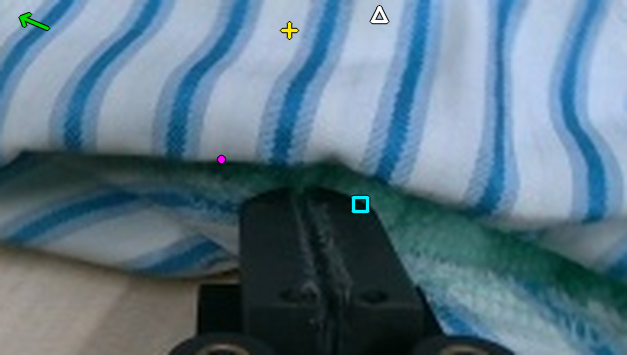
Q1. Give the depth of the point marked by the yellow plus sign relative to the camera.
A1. approx. 91 mm

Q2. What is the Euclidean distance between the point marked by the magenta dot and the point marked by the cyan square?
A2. approx. 20 mm

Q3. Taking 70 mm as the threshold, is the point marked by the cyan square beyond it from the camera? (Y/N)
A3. Y

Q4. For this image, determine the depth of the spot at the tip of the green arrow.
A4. approx. 92 mm

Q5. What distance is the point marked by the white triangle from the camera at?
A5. approx. 92 mm

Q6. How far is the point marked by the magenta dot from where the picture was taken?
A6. approx. 84 mm

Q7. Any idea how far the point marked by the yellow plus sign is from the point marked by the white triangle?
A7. approx. 12 mm

